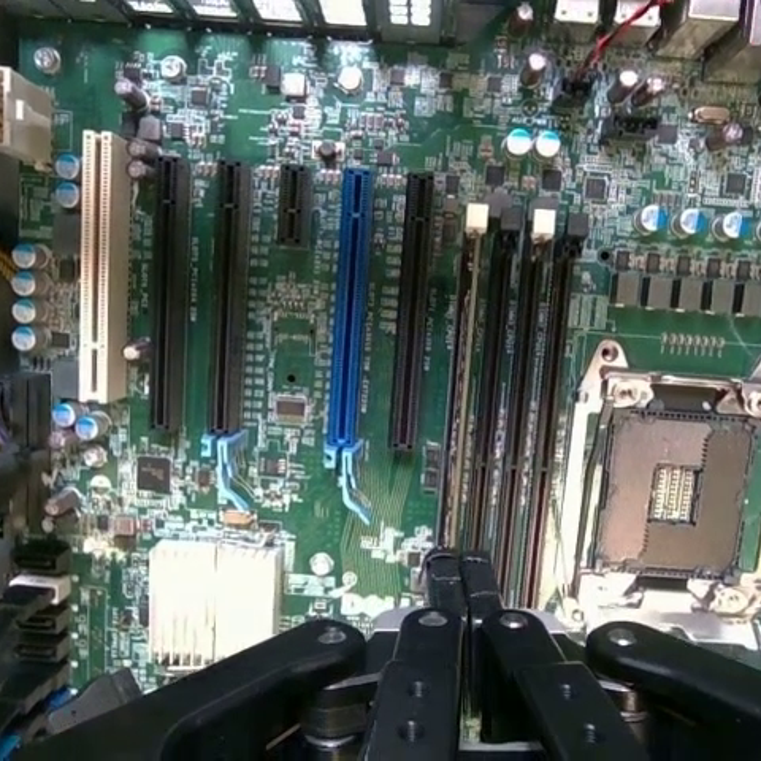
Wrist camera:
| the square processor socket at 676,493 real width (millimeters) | 48 |
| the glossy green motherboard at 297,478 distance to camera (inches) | 9 |
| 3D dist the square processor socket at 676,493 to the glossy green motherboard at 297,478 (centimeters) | 13 |
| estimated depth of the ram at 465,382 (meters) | 0.21 |
